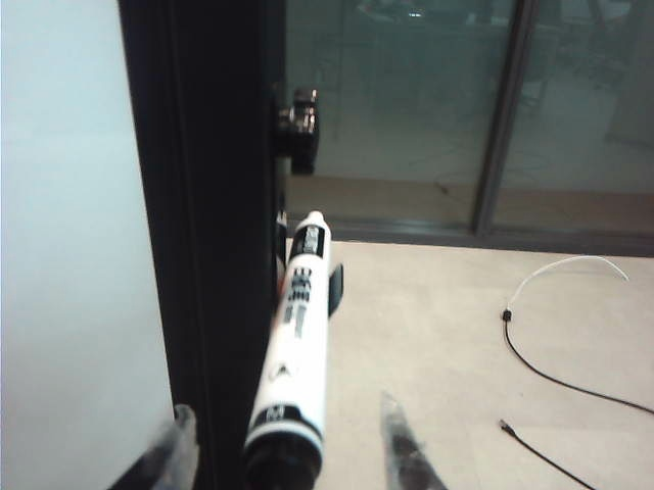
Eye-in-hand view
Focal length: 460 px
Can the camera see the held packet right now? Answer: No.
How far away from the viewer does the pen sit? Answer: 0.11 metres.
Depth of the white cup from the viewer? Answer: I don't see a white cup.
